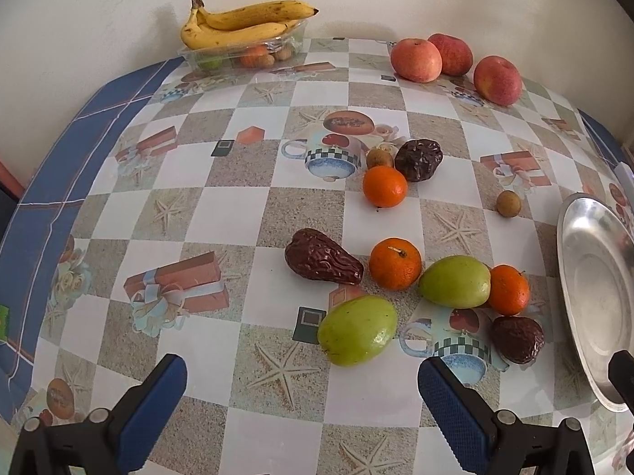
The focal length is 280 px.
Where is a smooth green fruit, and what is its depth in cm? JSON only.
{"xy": [358, 331], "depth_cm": 14.8}
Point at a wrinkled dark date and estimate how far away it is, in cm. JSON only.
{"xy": [324, 263], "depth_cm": 17.8}
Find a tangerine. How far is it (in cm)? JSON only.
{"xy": [395, 264], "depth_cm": 16.9}
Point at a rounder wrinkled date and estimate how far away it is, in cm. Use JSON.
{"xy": [518, 339], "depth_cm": 14.4}
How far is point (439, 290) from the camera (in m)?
0.164
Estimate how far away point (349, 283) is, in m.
0.187
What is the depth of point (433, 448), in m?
0.145
